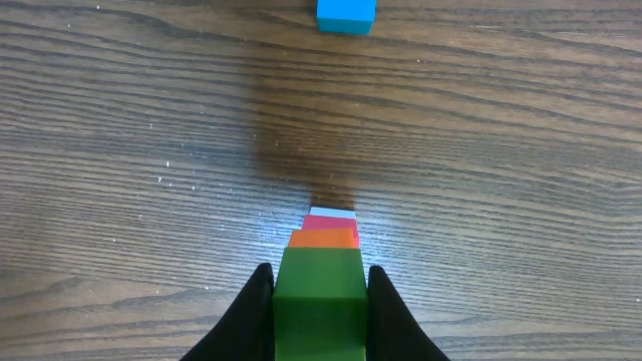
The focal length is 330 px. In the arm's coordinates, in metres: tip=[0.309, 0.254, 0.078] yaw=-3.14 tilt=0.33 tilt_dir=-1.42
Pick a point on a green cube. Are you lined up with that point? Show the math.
Green cube: pixel (319, 302)
Going straight down, the gripper lands at: (320, 284)
Error right in the image ≈ 0.001 m
Error up in the image ≈ 0.005 m (measured parallel to the ground, though from here the point appears below the landing spot)
Image right, in the arm's axes = (cos(yaw), sin(yaw)) = (cos(-3.14), sin(-3.14)) = (-1.000, -0.002)
Image up, in the arm's axes = (-sin(yaw), cos(yaw)) = (0.002, -1.000)
Move = error right * image right + error up * image up = 0.001 * (-1.000, -0.002) + 0.005 * (0.002, -1.000) = (-0.001, -0.005) m
New position = tip + move = (0.309, 0.254) + (-0.001, -0.005) = (0.308, 0.249) m
Length of the move = sqrt((-0.001)^2 + (-0.005)^2) = 0.005 m
Lined up (within 0.02 m)? 0.005 < 0.02, so yes
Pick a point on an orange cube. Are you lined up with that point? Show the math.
Orange cube: pixel (323, 238)
Going straight down, the gripper lands at: (320, 284)
Error right in the image ≈ 0.000 m
Error up in the image ≈ 0.008 m
Image right, in the arm's axes = (cos(yaw), sin(yaw)) = (cos(-3.14), sin(-3.14)) = (-1.000, -0.002)
Image up, in the arm's axes = (-sin(yaw), cos(yaw)) = (0.002, -1.000)
Move = error right * image right + error up * image up = 0.000 * (-1.000, -0.002) + 0.008 * (0.002, -1.000) = (0.000, -0.008) m
New position = tip + move = (0.309, 0.254) + (0.000, -0.008) = (0.309, 0.246) m
Length of the move = sqrt(0.000^2 + (-0.008)^2) = 0.008 m
Lined up (within 0.02 m)? 0.008 < 0.02, so yes
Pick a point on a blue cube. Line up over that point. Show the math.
Blue cube: pixel (346, 15)
Going straight down, the gripper lands at: (320, 284)
Error right in the image ≈ 0.006 m
Error up in the image ≈ 0.096 m
Image right, in the arm's axes = (cos(yaw), sin(yaw)) = (cos(-3.14), sin(-3.14)) = (-1.000, -0.002)
Image up, in the arm's axes = (-sin(yaw), cos(yaw)) = (0.002, -1.000)
Move = error right * image right + error up * image up = 0.006 * (-1.000, -0.002) + 0.096 * (0.002, -1.000) = (-0.006, -0.096) m
New position = tip + move = (0.309, 0.254) + (-0.006, -0.096) = (0.303, 0.158) m
Length of the move = sqrt((-0.006)^2 + (-0.096)^2) = 0.096 m
Lined up before moving (within 0.02 m)? 0.096 >= 0.02, so no
